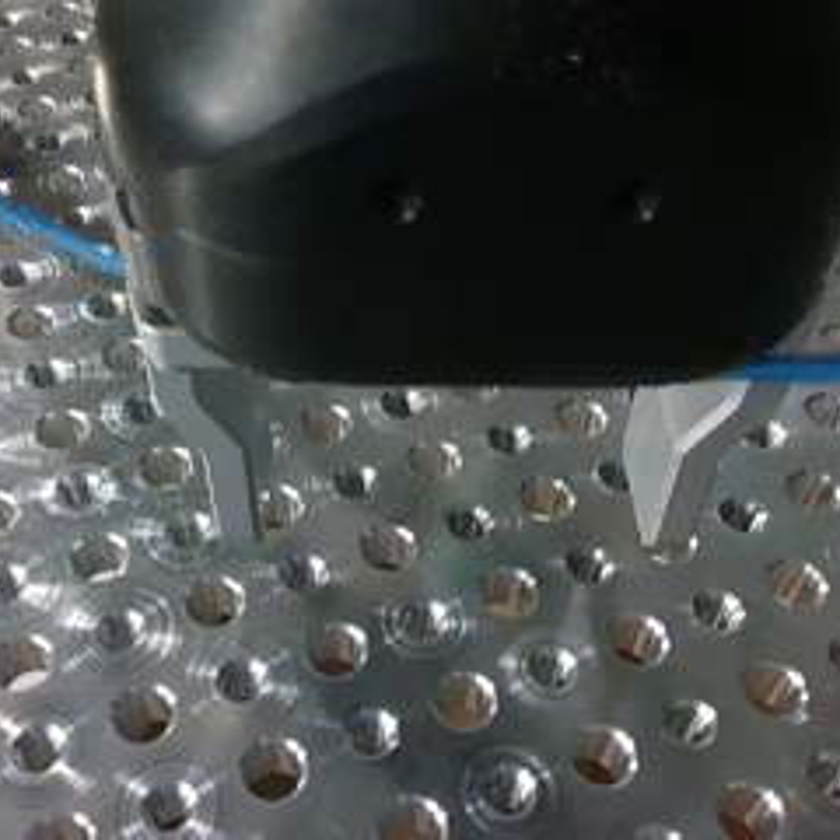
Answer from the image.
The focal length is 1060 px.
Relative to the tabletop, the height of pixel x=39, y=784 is 0.0 cm.
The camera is 13.8 cm above the tabletop.
